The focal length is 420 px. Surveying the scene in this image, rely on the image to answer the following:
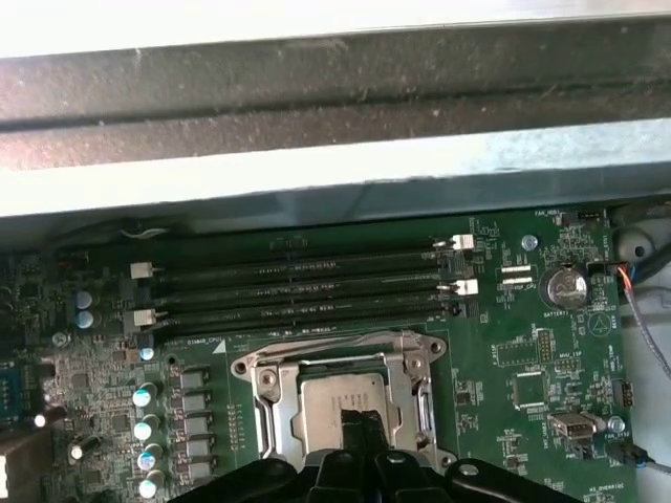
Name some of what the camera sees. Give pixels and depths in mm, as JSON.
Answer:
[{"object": "cpu cover", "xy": [340, 355], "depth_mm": 196}]

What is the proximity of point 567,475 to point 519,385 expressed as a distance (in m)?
0.05

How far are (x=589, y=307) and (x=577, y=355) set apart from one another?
0.03m

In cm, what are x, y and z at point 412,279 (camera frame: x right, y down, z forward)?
(3.7, 1.1, 19.9)

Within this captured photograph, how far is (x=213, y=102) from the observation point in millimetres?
50

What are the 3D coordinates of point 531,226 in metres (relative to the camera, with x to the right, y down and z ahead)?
(0.098, -0.015, 0.206)

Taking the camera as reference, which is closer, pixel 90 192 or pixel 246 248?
pixel 90 192

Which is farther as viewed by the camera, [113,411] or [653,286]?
[653,286]

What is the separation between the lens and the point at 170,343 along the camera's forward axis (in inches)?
7.66

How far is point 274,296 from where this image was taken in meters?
0.20

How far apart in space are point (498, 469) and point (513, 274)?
120 mm

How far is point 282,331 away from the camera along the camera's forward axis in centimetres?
19.7

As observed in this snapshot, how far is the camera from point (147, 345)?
0.18 metres

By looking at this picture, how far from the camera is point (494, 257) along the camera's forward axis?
205 millimetres

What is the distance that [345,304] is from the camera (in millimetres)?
198

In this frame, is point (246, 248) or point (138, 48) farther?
point (246, 248)

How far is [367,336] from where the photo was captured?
0.20 meters

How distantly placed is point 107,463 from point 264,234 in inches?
5.13
